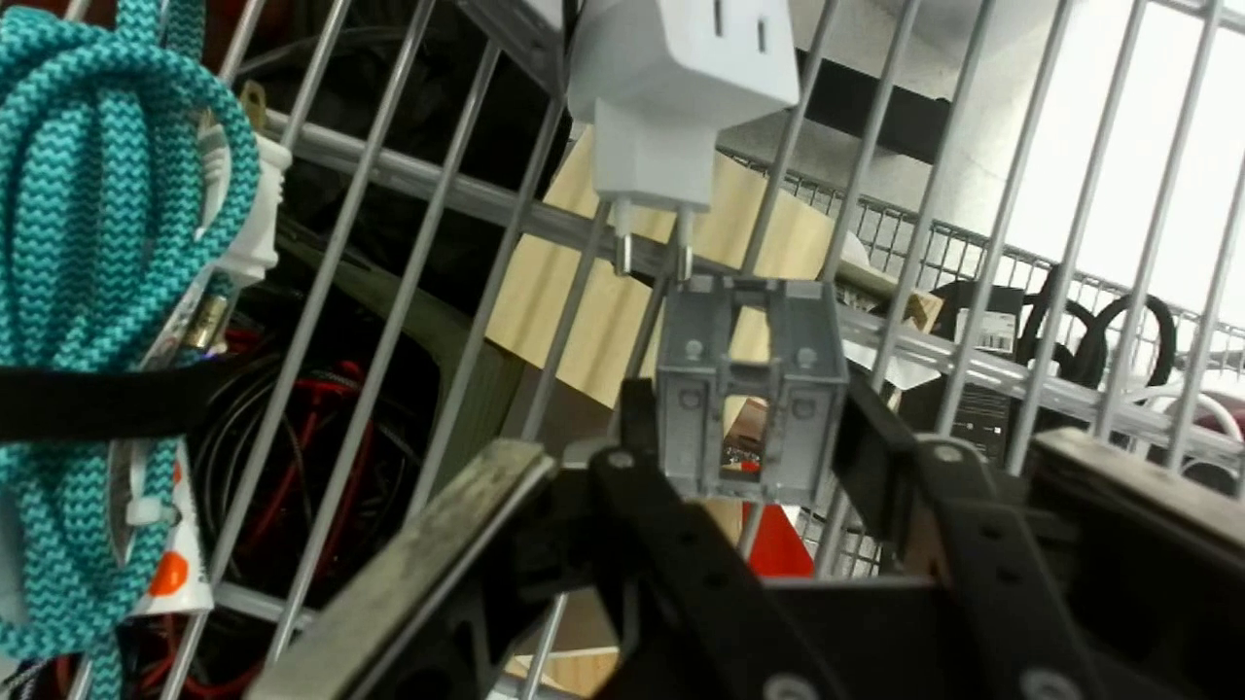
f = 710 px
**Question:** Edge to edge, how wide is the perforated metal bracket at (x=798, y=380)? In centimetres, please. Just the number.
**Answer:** 4.2

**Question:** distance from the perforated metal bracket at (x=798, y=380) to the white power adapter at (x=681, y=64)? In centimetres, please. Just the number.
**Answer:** 7.2

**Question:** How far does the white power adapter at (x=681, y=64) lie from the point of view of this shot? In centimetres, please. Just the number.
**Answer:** 14.8

